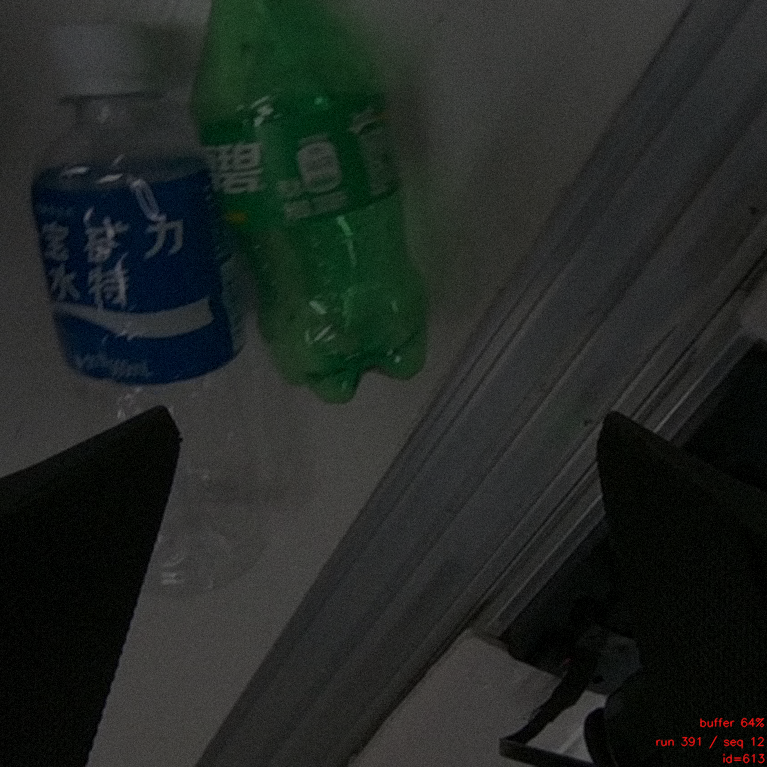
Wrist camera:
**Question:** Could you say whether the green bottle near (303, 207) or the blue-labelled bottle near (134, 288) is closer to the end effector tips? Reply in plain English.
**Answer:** It's the green bottle that's closer.

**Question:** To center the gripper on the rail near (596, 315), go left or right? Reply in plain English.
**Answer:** My answer: right.

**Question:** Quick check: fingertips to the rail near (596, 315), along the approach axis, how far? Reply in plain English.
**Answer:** 12.7 centimetres or so.

